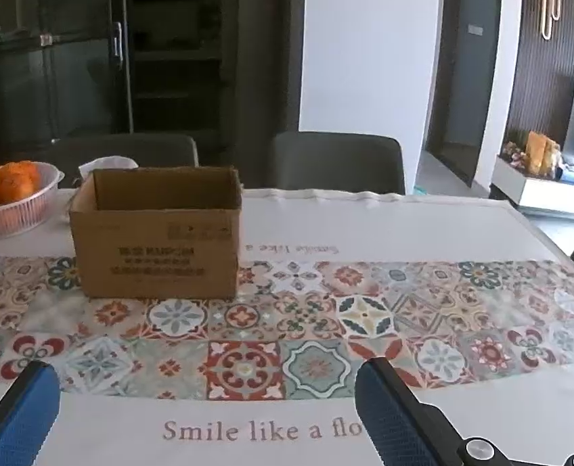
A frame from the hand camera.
> Which is farther out, the box at x=157, y=234 or pixel x=61, y=124?
A. pixel x=61, y=124
B. the box at x=157, y=234
A.
> Which is further into the scene, pixel x=331, y=306 or pixel x=262, y=141?
A. pixel x=262, y=141
B. pixel x=331, y=306
A.
> Let me know the depth of pixel x=503, y=69.
A. 0.60 m
B. 1.25 m
C. 2.59 m
C.
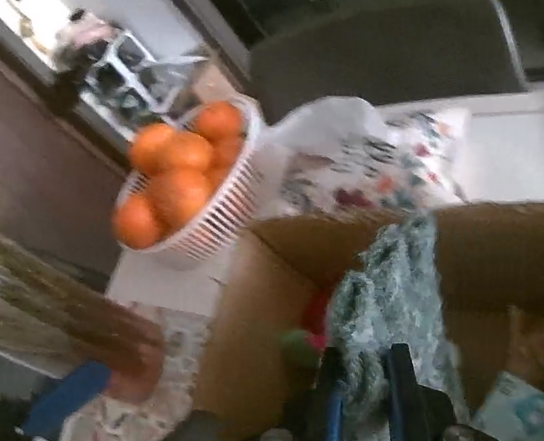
> Which is farther out, pixel x=468, y=329 or pixel x=83, y=216?
A. pixel x=468, y=329
B. pixel x=83, y=216
B.
> Which is further into the scene, pixel x=242, y=39 or pixel x=158, y=352?
A. pixel x=242, y=39
B. pixel x=158, y=352
A.
> Let me know the depth of pixel x=304, y=103.
A. 0.56 m
B. 0.33 m
A.
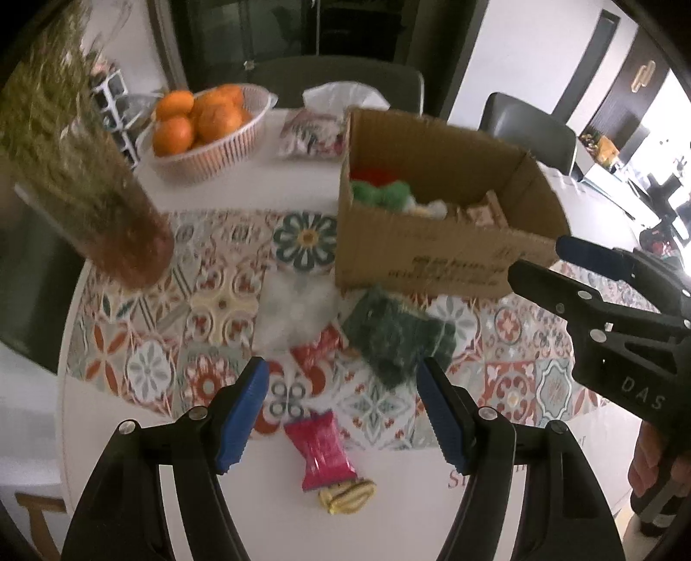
> Which is farther out, the patterned tablecloth at x=141, y=327 or pixel x=424, y=237?
A. pixel x=424, y=237
B. the patterned tablecloth at x=141, y=327
B.
> Which is further into the scene, the green cloth at x=397, y=337 or pixel x=300, y=166?
A. the green cloth at x=397, y=337
B. pixel x=300, y=166
B.
> Let me know the depth of pixel x=334, y=362.
A. 0.44 m
B. 0.28 m
C. 0.18 m
D. 0.69 m
B.
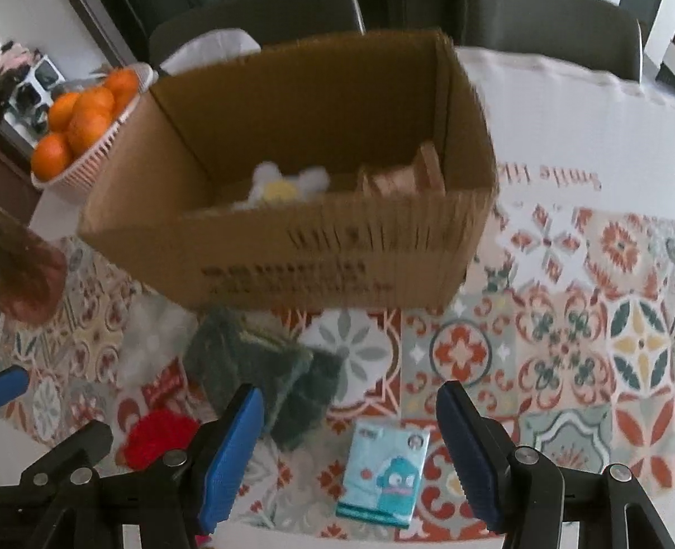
> Which is farther out, the white-and-yellow plush at x=286, y=185 or the tissue pack at x=382, y=473?
A. the white-and-yellow plush
B. the tissue pack
A.
> Which is further into the scene, pixel x=236, y=58 or pixel x=476, y=317?
A. pixel x=476, y=317
B. pixel x=236, y=58
A.
> Let me know the depth of pixel x=65, y=432.
A. 0.14 m
B. 0.52 m
C. 0.27 m
C.
